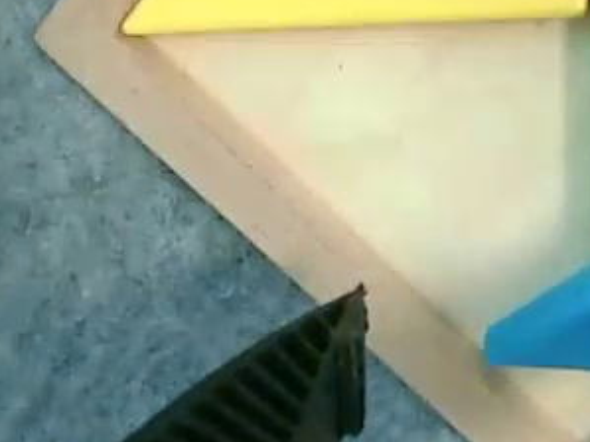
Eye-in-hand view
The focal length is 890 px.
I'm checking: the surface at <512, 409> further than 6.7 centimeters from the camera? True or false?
true

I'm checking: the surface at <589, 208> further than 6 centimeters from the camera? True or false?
true

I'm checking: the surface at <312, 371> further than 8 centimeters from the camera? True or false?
true

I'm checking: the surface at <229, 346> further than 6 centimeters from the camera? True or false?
true

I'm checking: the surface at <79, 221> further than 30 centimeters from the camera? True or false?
false

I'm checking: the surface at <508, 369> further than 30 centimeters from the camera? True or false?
false

